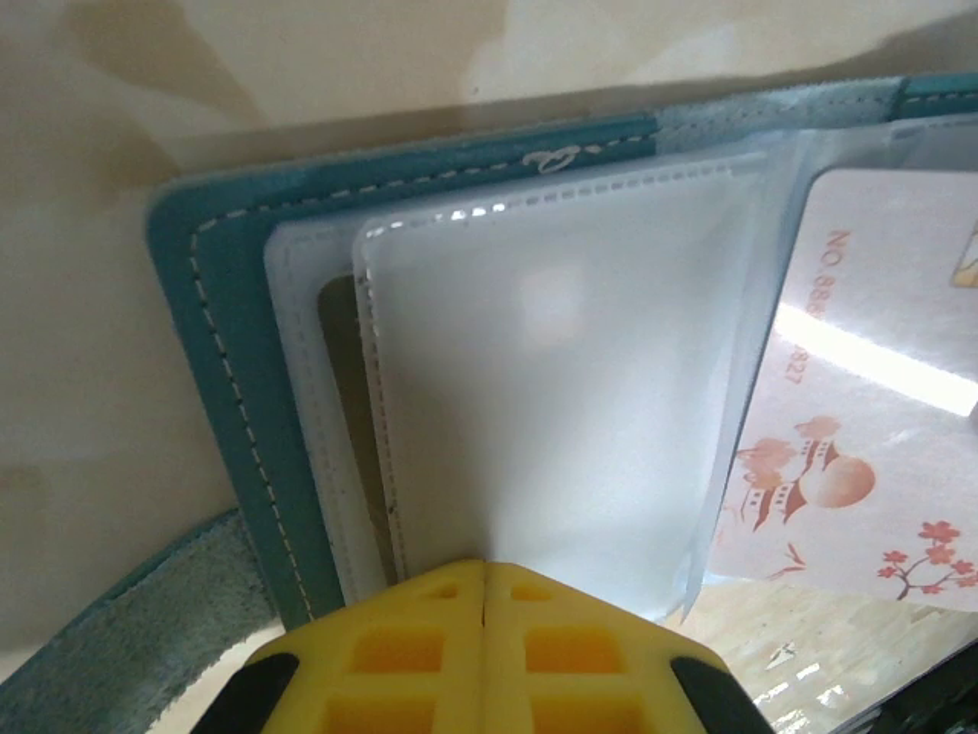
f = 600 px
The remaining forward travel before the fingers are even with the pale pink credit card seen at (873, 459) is 0.02 m.
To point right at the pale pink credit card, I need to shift 0.07 m to the right and 0.01 m up.
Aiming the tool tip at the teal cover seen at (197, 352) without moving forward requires 0.03 m to the left and 0.05 m up.
